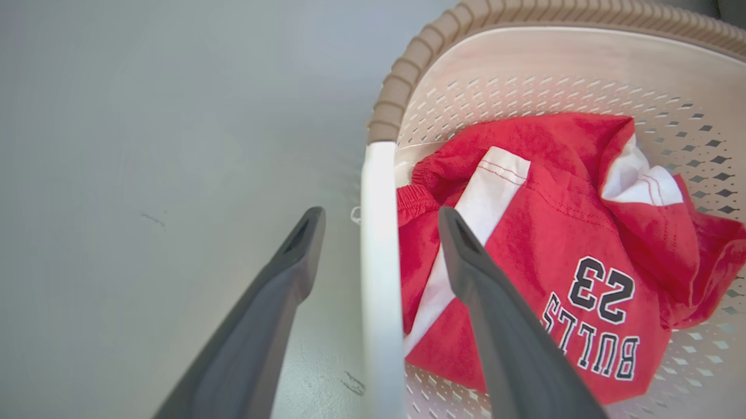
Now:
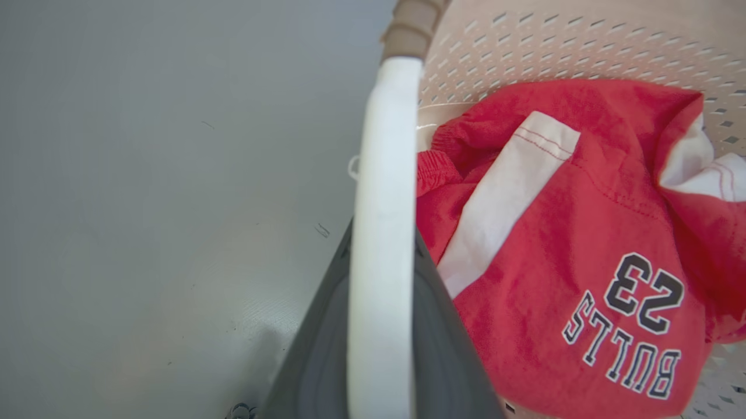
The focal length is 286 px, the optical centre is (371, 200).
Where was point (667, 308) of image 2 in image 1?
[622, 300]
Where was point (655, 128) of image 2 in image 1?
[597, 150]
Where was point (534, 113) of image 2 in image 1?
[492, 148]
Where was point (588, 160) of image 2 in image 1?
[540, 183]
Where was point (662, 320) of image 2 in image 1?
[619, 311]
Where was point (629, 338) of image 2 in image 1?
[593, 330]
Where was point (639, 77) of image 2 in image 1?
[577, 110]
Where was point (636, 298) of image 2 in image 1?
[595, 295]
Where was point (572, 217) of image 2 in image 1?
[532, 232]
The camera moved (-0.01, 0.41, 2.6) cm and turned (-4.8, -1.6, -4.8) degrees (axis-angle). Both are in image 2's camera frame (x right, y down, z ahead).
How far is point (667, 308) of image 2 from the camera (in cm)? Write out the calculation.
Same point in image 1: (622, 300)
Lens distortion: too large to triangulate
Depth by eye ≈ 12.0 cm
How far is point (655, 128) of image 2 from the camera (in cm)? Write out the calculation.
Same point in image 1: (597, 150)
Lens distortion: too large to triangulate
Depth by eye ≈ 13.9 cm
